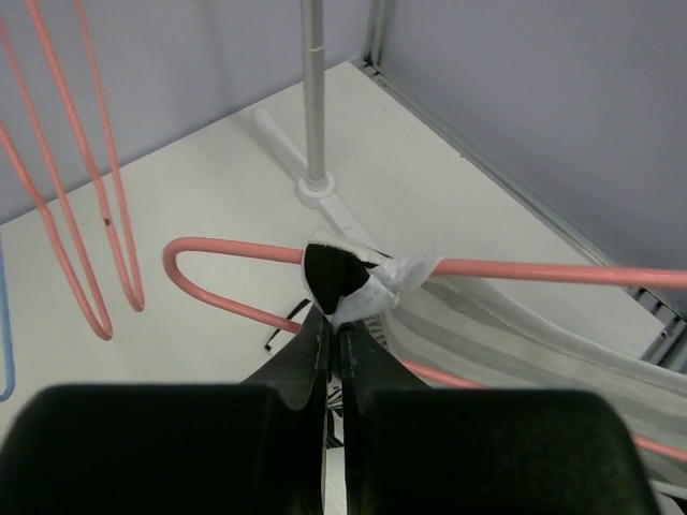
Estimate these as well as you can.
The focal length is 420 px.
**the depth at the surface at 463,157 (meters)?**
0.717 m.

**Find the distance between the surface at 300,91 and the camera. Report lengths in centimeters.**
76.2 cm.

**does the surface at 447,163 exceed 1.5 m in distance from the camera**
No.

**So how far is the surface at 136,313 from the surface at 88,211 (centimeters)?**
18.9 cm.

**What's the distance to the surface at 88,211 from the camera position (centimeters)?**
60.4 cm.

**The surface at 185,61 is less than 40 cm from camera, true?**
No.

